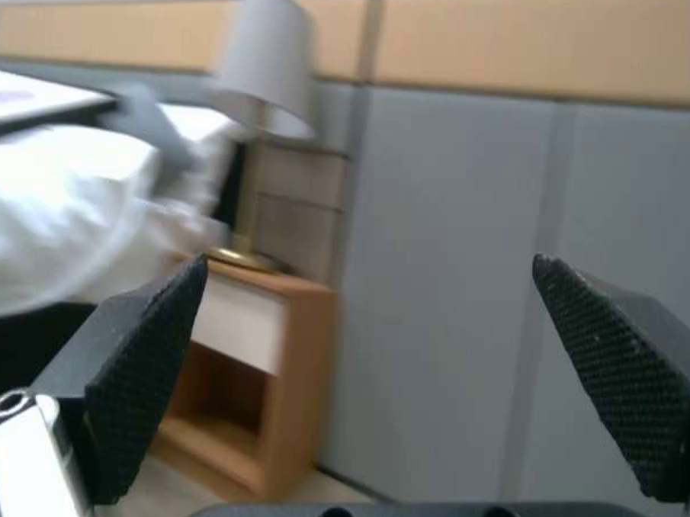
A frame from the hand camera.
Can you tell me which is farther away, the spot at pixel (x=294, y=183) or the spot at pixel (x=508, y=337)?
The spot at pixel (x=294, y=183)
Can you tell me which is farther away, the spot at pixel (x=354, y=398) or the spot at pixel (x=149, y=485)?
The spot at pixel (x=354, y=398)
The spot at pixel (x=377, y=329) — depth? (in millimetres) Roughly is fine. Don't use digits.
One thousand one hundred sixty-six millimetres
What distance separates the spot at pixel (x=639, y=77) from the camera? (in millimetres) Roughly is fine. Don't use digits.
Nine hundred eleven millimetres
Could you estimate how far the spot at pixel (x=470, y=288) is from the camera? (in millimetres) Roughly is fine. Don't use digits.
One thousand sixty-five millimetres
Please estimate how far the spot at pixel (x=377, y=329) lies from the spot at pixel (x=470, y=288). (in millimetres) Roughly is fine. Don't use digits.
Two hundred ninety-four millimetres
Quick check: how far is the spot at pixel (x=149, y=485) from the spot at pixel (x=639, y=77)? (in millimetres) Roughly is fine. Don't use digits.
One thousand four hundred eighty-six millimetres
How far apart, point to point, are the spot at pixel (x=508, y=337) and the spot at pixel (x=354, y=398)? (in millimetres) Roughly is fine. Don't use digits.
Four hundred eighty-eight millimetres
